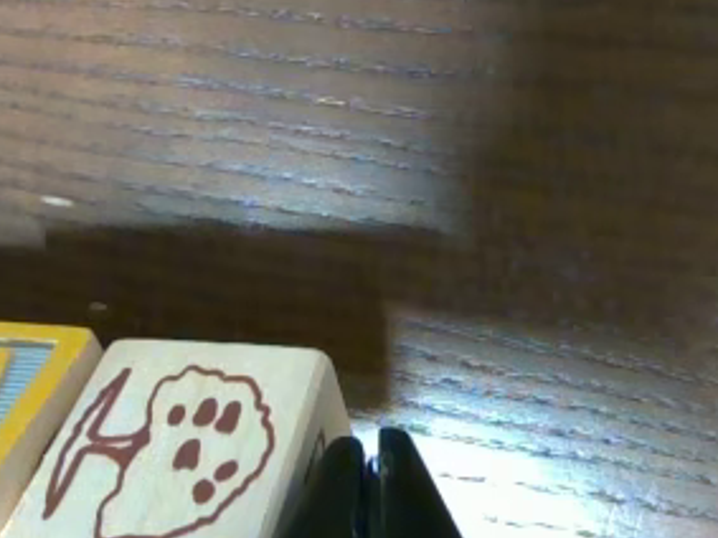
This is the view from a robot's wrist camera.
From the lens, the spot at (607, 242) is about 0.109 m away.
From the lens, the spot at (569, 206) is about 0.109 m away.
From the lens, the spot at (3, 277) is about 0.133 m away.
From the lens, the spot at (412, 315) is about 0.118 m away.
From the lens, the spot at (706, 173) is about 0.104 m away.
